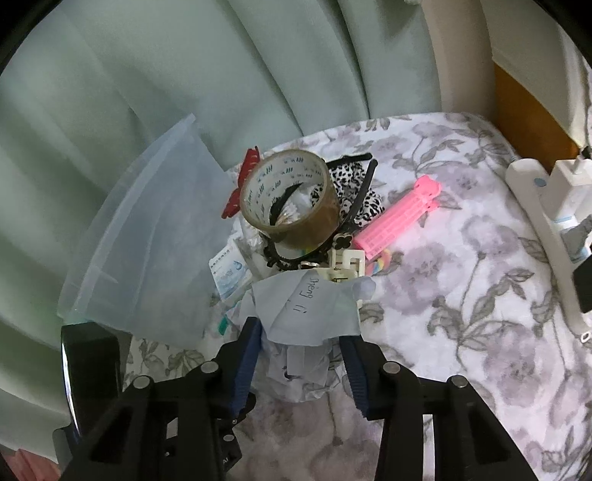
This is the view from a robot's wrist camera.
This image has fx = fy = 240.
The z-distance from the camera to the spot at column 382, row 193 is 25.5 cm.
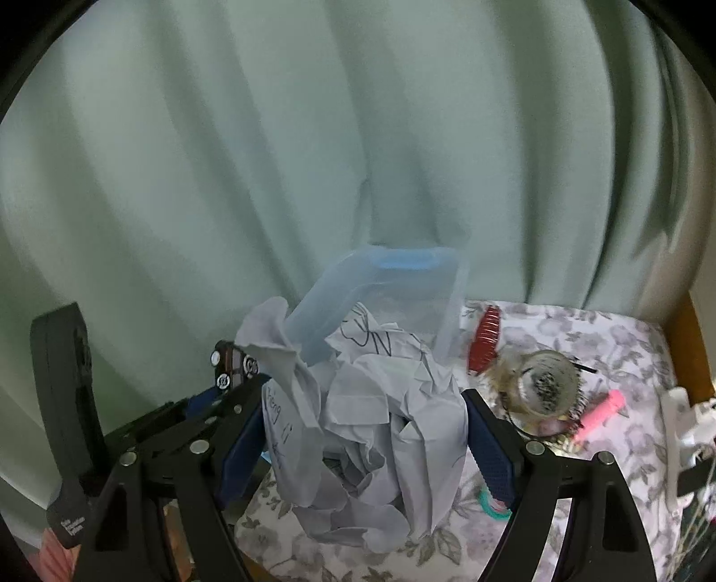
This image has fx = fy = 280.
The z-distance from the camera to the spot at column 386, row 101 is 26.5 cm.
